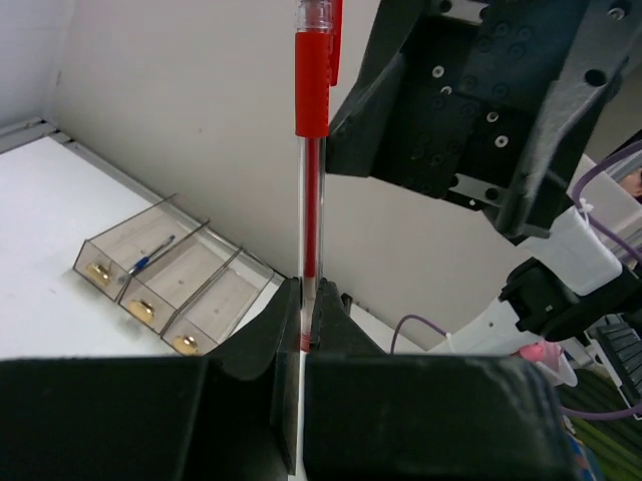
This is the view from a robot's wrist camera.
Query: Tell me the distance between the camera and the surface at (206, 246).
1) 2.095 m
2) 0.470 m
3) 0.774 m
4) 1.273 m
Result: 3)
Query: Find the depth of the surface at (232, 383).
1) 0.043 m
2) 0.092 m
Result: 1)
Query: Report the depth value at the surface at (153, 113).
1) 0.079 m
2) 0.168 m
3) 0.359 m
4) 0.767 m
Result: 4)
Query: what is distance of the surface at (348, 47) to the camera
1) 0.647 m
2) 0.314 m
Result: 1)
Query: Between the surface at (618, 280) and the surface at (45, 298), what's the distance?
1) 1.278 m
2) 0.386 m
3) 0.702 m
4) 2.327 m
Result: 3)
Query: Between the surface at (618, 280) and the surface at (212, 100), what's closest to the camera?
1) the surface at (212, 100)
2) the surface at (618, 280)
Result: 2)
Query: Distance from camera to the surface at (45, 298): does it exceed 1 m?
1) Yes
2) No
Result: 2)
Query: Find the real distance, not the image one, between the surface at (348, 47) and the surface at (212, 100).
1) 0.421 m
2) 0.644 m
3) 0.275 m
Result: 3)
